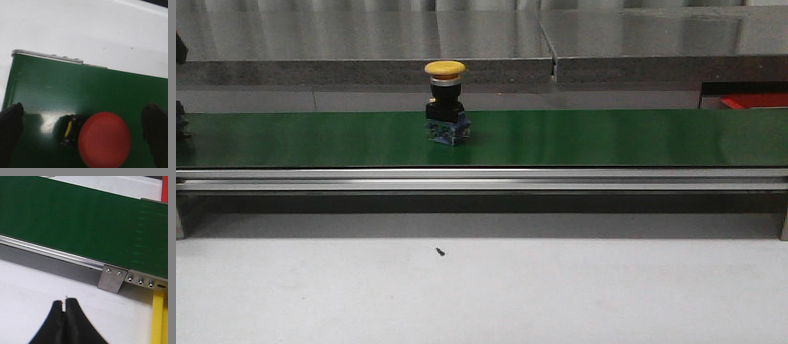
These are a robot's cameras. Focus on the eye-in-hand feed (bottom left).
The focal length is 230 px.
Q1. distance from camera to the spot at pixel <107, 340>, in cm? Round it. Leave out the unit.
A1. 34

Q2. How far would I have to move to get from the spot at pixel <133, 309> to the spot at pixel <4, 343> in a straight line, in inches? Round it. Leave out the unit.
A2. 8

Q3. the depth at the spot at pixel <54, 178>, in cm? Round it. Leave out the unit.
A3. 53

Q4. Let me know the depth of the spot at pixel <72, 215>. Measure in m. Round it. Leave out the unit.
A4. 0.38

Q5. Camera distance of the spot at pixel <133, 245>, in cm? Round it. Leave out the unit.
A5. 36

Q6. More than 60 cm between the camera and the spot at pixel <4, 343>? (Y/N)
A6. N

